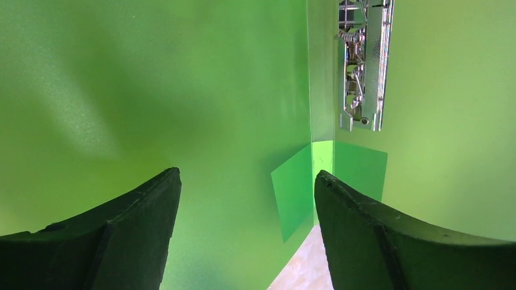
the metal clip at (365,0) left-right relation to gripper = Right.
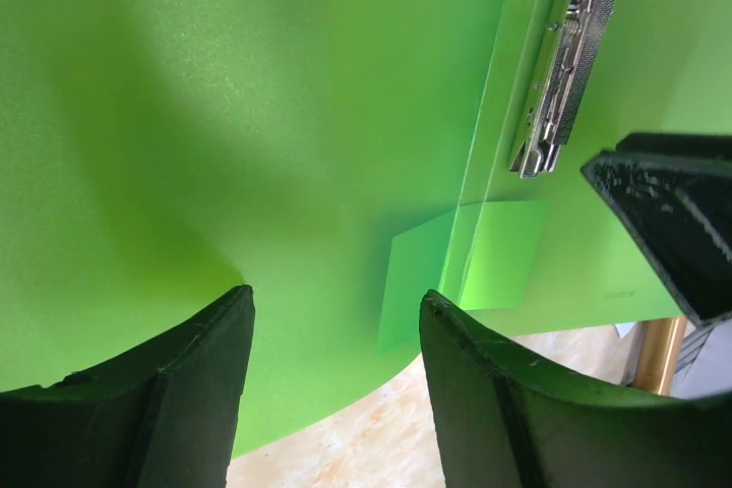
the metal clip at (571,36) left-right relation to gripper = Right.
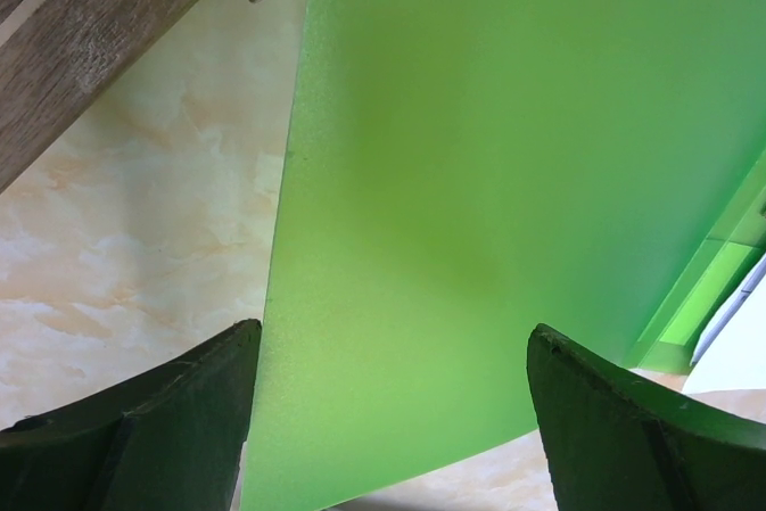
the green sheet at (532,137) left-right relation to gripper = Right.
